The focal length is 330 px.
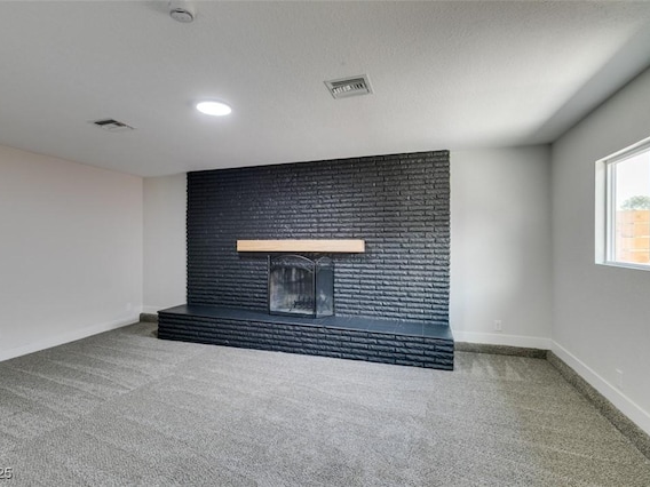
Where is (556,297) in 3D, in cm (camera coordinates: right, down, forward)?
(240, 57, 350)

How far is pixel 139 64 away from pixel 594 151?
3.36 m

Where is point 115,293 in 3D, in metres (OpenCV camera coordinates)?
(-3.17, 0.75, 4.83)

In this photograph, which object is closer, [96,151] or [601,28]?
[601,28]

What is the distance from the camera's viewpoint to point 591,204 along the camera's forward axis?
276 centimetres

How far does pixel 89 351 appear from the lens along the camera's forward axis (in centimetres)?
373

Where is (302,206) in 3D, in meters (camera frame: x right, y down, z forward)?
(-0.31, -0.50, 4.38)

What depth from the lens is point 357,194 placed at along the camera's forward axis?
13.7ft

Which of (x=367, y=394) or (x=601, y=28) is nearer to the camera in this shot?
(x=601, y=28)

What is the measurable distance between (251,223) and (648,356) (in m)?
4.06

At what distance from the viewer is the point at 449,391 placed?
2.83 m

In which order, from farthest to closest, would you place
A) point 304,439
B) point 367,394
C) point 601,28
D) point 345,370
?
point 345,370, point 367,394, point 304,439, point 601,28

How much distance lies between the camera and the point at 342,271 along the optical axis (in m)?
4.21

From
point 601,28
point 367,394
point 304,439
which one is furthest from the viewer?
point 367,394

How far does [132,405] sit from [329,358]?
1.91 metres

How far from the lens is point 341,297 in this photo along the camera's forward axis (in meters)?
4.19

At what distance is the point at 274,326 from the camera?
388cm

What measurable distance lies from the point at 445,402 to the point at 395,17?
264 cm

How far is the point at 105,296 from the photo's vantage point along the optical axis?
470 centimetres

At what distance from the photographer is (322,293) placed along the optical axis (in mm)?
4236

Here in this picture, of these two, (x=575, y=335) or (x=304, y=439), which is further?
(x=575, y=335)

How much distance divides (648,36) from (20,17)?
3.07 m

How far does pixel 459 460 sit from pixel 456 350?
2074 millimetres
